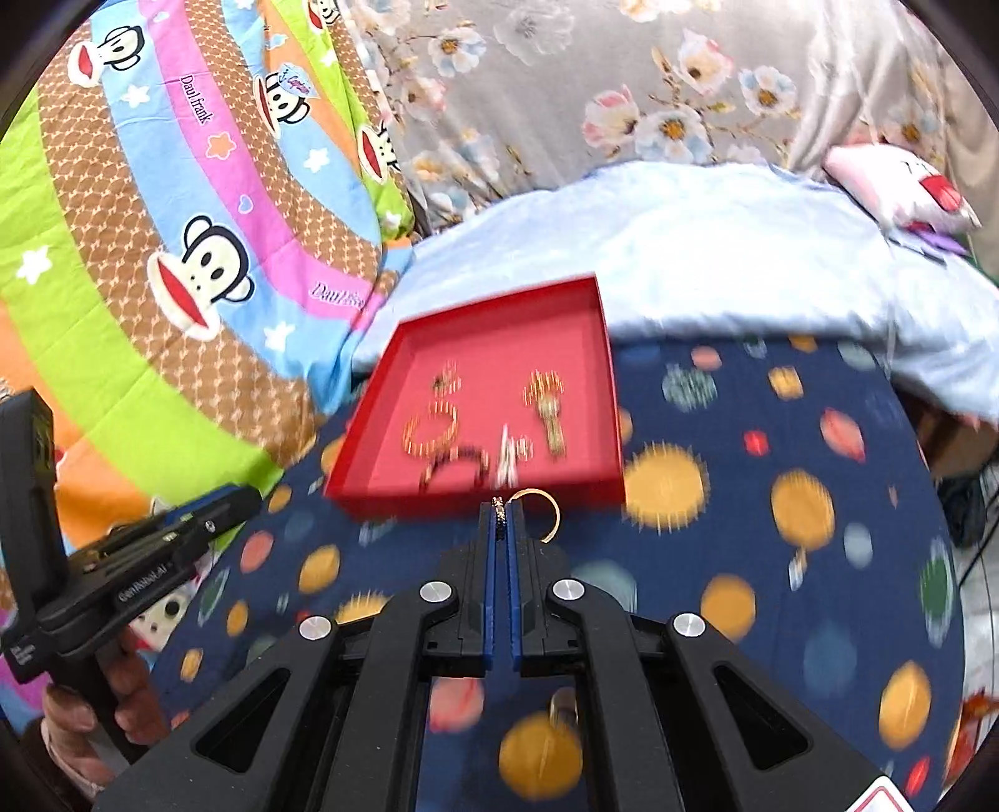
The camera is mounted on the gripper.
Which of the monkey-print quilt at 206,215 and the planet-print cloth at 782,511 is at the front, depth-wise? the planet-print cloth
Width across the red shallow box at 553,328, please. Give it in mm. 248 mm
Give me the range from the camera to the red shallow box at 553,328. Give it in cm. 41.7 cm
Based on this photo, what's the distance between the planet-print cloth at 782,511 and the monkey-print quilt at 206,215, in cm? 84.4 cm
